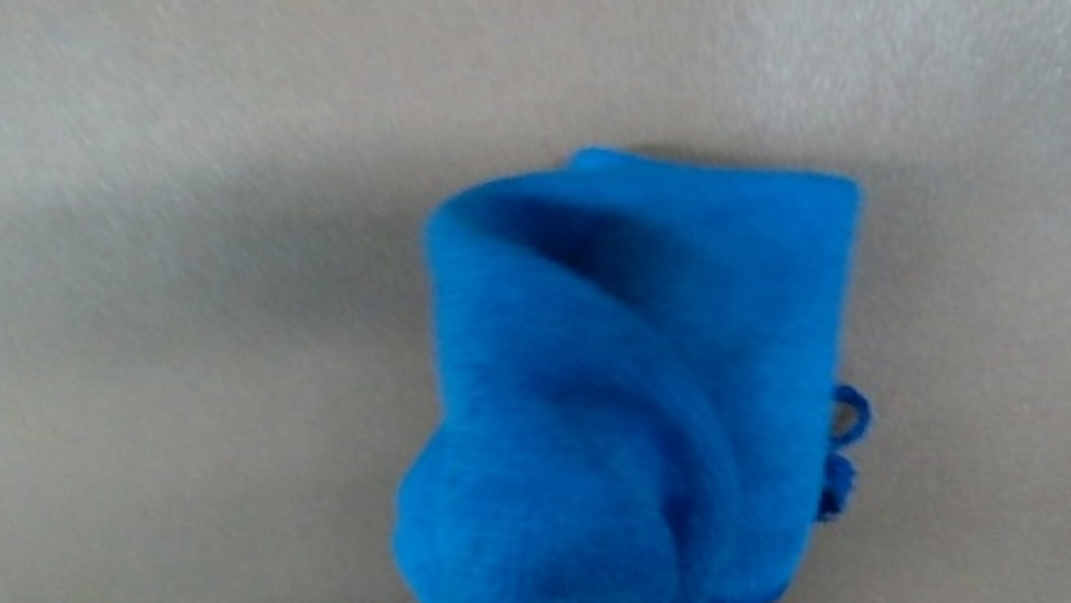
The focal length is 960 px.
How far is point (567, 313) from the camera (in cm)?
12.2
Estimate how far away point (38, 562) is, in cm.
15.9
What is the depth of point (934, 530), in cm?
14.9
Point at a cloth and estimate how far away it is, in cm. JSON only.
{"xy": [614, 483], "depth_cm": 11.4}
